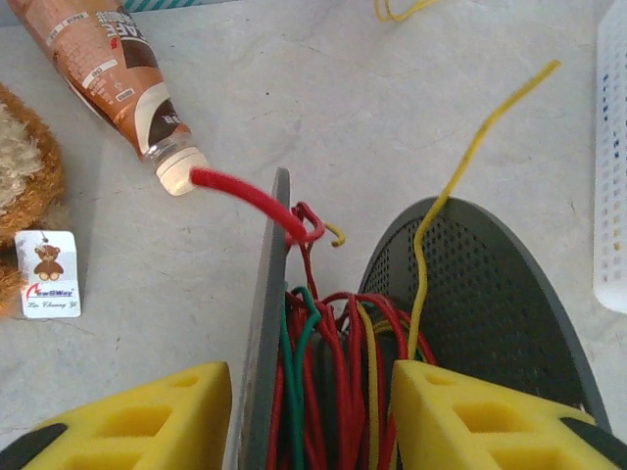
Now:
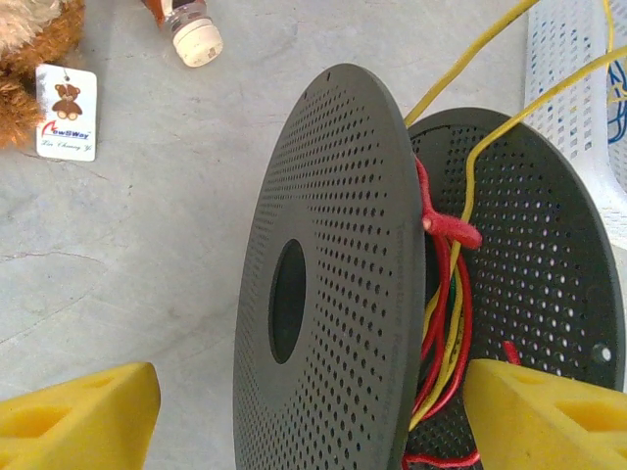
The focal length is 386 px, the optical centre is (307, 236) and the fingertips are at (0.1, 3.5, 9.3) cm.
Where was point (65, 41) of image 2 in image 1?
[39, 206]
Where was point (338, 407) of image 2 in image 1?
out of view
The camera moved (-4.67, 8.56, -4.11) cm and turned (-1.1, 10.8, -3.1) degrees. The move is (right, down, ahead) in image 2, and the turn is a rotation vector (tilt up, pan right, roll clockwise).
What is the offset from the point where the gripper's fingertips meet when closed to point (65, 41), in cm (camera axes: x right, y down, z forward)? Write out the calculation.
Match in image 1: (39, 206)
Lens distortion: small
With the camera's turn undone = (39, 206) rotated by (1.1, -10.8, 3.1) degrees = (-85, 173)
Shift in x = -85 - 65 = -150 px
Pixels from centre = -85 - 307 = -392 px
Depth = (focal length * move right - pixels from centre * move ahead) / shift = (386 * (-4.67) - (-392) * (-4.11)) / (-150) = (-1802.62 - 1611.12) / (-150) = -3413.74 / (-150) = 22.8 cm
Right of the camera ~ -14.6 cm
Down from the camera ~ -11.7 cm
Offset = (right, down, depth) - fingertips = (-14.6, -11.7, 22.8) - (0.1, 3.5, 9.3) = (-14.7, -15.2, 13.5) cm
Between the fingers? no
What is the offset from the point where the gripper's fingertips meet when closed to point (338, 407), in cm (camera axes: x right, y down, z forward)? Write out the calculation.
Match in image 1: out of view, so can't triangulate
Estimated depth ~ 10.6 cm
Right of the camera = (x - centre x) * depth / focal length = (338 - 307) * 10.6 / 386 = 0.9 cm
Down from the camera = (y - centre y) * depth / focal length = (407 - 236) * 10.6 / 386 = 4.7 cm
Offset = (right, down, depth) - fingertips = (0.9, 4.7, 10.6) - (0.1, 3.5, 9.3) = (0.8, 1.2, 1.3) cm
Between the fingers? maybe
